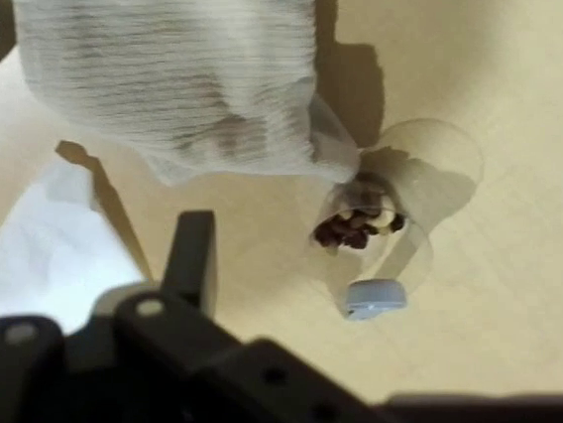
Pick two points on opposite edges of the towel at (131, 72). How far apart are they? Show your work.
Actual size ≈ 17.9 cm
Endpoints: (26, 77), (313, 66)
Size in pixels = √((313 - 26)² + (77 - 66)²) = 287 px
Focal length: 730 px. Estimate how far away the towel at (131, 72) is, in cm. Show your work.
Distance from the camera = focal length × actual size / size in pixels = 730 × 17.9 / 287 = 45.5 cm
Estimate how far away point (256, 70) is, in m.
0.455
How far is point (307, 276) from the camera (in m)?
0.590
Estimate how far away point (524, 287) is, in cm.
58.6
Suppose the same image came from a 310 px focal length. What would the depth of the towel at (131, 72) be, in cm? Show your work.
Distance from the camera = focal length × actual size / size in pixels = 310 × 17.9 / 287 = 19.3 cm
